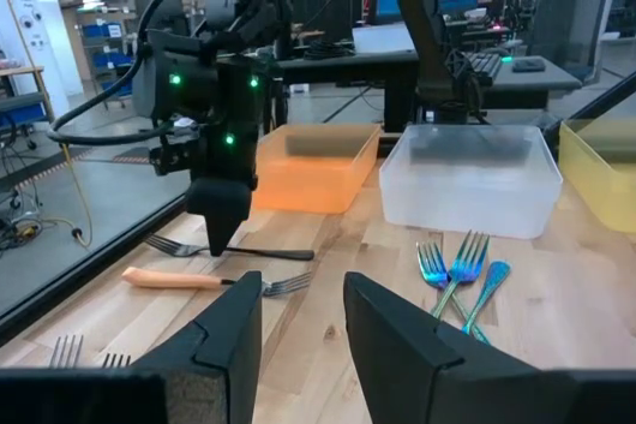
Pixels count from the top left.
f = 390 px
Q: Is the blue fork at (435,274) sitting left or right of the fingertips?
A: Right.
Q: Robot self-check: advance 0.11 m in gripper direction; still short of the blue fork at (435,274)?
A: Yes.
